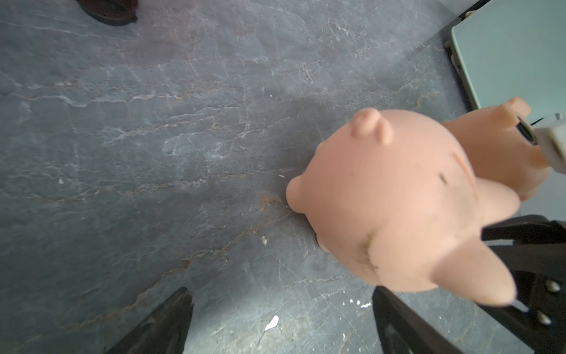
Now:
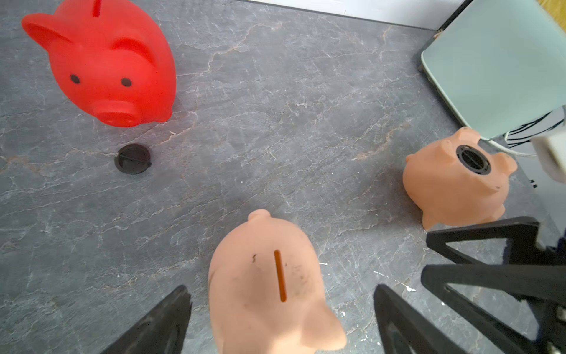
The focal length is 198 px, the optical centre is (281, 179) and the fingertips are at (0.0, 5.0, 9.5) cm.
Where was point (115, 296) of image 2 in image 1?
[51, 215]
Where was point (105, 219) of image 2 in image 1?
[38, 77]
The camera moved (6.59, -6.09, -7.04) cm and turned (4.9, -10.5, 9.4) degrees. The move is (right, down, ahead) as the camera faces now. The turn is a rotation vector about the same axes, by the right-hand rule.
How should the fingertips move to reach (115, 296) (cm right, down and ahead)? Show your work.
Match in image 1: (51, 215)
Lens distortion: small, but non-square pixels can throw off triangulation
Estimated depth ≈ 19.0 cm
Right of the camera ≈ -16.0 cm
Down from the camera ≈ 10.6 cm
From the fingertips = (right, down, depth) - fingertips = (-16.0, 10.6, 19.0) - (0.0, 5.0, 9.5) = (-16.0, 5.6, 9.5) cm
Would closing now pinch that exact spot? no
